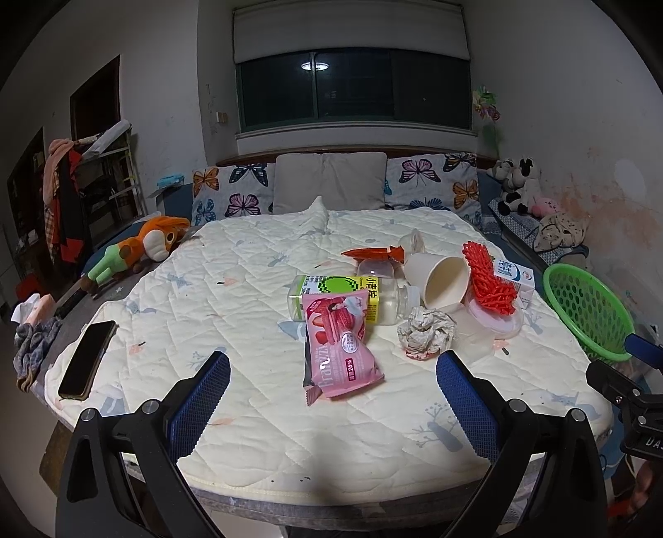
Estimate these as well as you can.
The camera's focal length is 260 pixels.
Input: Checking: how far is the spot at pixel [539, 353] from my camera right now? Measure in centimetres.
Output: 23.5 centimetres.
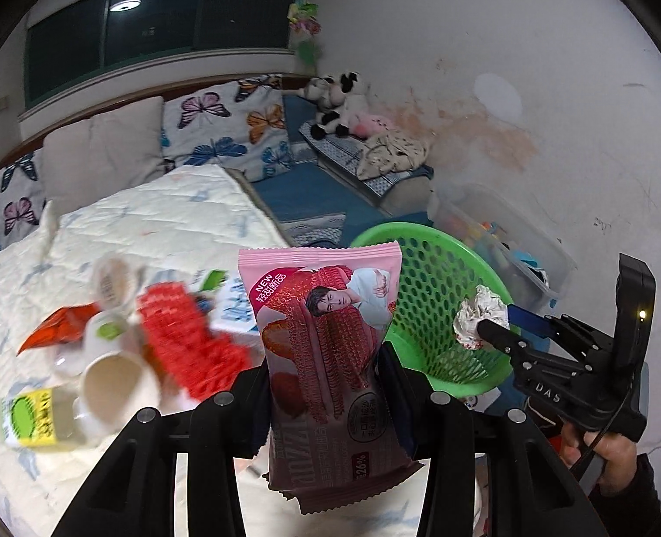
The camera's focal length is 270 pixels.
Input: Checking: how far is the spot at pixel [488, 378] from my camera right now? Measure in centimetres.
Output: 24.5 centimetres.
